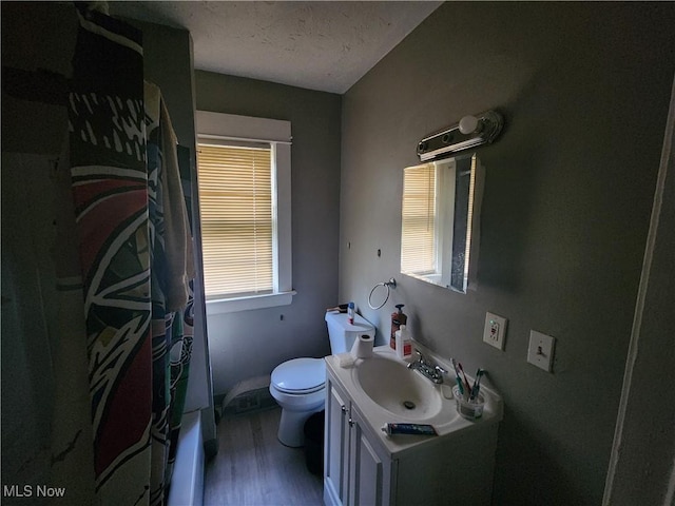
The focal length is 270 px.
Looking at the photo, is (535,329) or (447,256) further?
(447,256)

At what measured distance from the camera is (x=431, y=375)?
116 centimetres

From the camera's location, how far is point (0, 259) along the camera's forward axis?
0.50 m

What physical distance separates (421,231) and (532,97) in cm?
64

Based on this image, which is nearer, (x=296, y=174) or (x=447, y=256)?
(x=447, y=256)

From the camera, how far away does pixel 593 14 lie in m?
0.71

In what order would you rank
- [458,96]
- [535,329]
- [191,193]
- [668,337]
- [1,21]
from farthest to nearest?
[191,193] > [458,96] > [535,329] > [1,21] > [668,337]

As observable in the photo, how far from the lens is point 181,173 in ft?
4.04

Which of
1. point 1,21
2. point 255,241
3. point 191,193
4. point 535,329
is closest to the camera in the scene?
point 1,21

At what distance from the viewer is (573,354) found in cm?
79

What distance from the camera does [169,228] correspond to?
84cm

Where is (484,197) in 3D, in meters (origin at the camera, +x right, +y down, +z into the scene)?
(0.55, -0.21, 1.02)

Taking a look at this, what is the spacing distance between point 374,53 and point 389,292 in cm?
136

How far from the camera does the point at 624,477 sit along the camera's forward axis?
0.35m

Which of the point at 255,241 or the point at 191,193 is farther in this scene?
the point at 255,241

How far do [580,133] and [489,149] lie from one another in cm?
28

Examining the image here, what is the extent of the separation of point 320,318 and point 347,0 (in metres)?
1.96

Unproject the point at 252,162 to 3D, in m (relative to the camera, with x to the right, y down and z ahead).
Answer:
(-0.60, -0.64, 1.91)

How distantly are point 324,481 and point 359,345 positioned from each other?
0.75m

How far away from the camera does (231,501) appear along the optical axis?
1413 mm

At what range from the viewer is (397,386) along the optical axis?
4.19 ft

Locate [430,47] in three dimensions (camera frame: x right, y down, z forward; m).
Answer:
(0.42, -0.93, 1.22)

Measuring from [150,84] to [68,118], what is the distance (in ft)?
0.98
